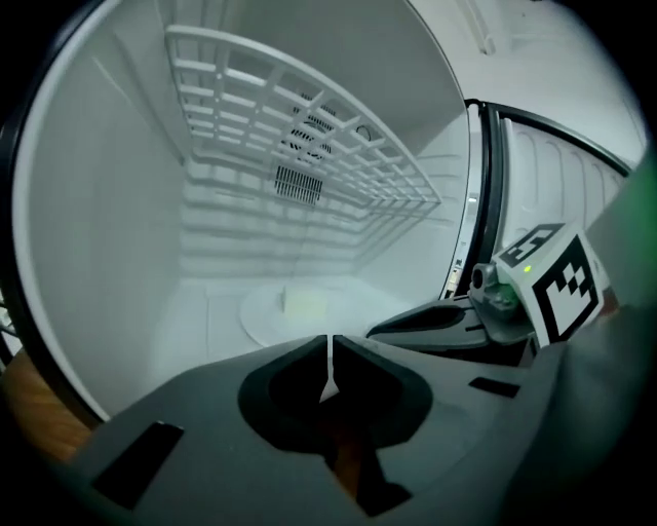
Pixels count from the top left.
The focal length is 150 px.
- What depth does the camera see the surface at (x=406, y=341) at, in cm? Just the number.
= 12
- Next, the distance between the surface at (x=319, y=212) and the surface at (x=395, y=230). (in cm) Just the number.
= 16
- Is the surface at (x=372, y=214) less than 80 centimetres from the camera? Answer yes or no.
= Yes.
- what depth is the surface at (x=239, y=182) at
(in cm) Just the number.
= 20
